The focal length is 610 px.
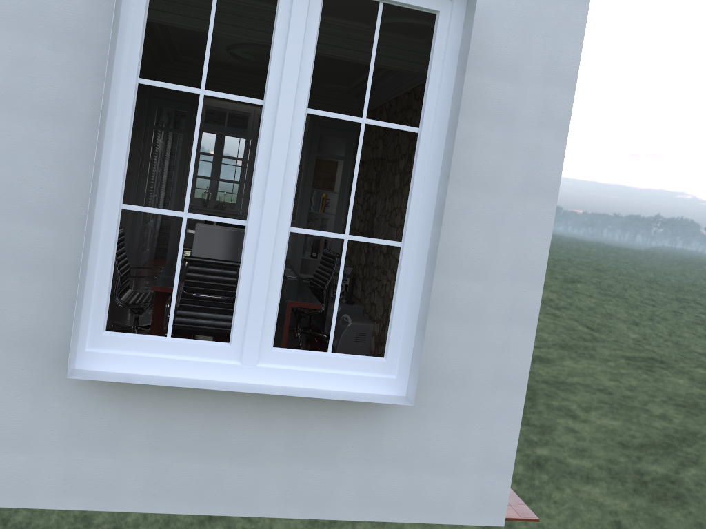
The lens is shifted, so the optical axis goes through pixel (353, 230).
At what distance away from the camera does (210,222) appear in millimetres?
6668

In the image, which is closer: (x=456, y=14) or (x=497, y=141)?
(x=456, y=14)

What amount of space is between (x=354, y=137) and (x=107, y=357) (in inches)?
245

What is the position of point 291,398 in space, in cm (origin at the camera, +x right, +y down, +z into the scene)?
(-30, 82, 296)

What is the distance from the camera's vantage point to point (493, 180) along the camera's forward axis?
3.09 meters

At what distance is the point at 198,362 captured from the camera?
2728 mm

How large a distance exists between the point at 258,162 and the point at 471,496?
6.71 feet

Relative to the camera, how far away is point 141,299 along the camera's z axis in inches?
214

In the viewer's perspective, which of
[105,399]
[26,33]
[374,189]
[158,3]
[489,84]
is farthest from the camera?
[374,189]

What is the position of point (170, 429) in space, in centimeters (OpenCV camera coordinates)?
(-85, 93, 286)

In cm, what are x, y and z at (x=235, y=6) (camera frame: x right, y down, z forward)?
(-94, -179, 487)

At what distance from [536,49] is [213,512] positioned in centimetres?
278

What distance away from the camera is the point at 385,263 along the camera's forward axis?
20.3 ft

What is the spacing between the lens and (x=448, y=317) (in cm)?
309

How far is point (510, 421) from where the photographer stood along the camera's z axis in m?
3.20

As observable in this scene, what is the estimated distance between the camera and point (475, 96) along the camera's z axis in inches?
119

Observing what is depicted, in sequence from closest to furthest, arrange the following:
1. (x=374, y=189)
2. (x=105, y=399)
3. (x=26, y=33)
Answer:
(x=26, y=33) < (x=105, y=399) < (x=374, y=189)

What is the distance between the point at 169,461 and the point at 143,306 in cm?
259

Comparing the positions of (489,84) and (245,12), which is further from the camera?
(245,12)

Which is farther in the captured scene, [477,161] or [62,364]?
[477,161]

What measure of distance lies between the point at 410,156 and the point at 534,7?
283 centimetres

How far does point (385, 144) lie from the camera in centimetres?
686

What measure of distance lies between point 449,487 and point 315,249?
557 cm
